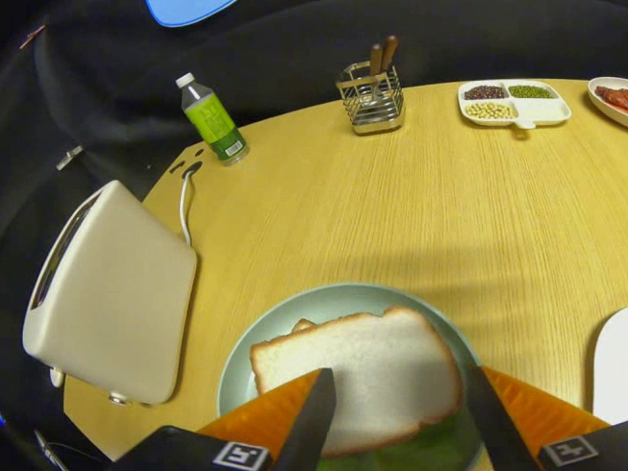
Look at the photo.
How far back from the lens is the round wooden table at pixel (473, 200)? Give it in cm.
28.2
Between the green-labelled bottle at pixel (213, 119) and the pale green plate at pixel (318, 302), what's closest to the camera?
pale green plate
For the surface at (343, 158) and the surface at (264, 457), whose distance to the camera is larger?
surface at (343, 158)
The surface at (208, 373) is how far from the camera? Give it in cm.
26.6
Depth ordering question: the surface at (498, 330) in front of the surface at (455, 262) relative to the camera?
Yes.
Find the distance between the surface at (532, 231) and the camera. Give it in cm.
22.8
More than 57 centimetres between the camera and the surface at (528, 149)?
No.
